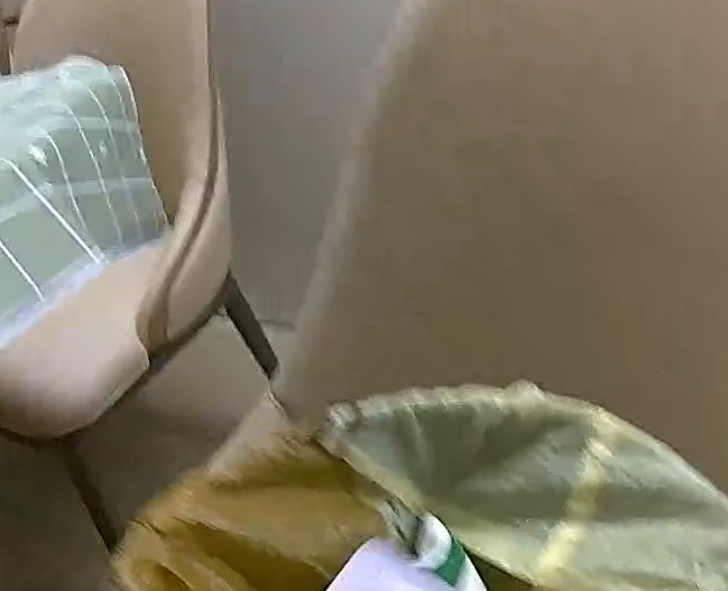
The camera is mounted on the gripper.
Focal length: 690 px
**Question:** Need depth of the yellow bag at pixel [659, 543] from the camera.
a. 8 inches
b. 27 inches
c. 15 inches
**Answer:** a

**Question:** Let me check the distance from the yellow bag at pixel [659, 543] to the point at [706, 108].
a. 2 inches
b. 1 inch
c. 4 inches
d. 9 inches
**Answer:** d

**Question:** what is distance of the point at [36, 267] to the camera
a. 24 inches
b. 13 inches
**Answer:** b

**Question:** The point at [279, 529] — depth?
a. 19 inches
b. 12 inches
c. 30 inches
d. 8 inches
**Answer:** d

**Question:** Depth-wise, the point at [591, 352] or the point at [706, 108]: which comes first?
a. the point at [706, 108]
b. the point at [591, 352]
**Answer:** a

**Question:** What depth does the camera see the point at [664, 433] at?
a. 25 inches
b. 14 inches
c. 4 inches
d. 8 inches
**Answer:** b

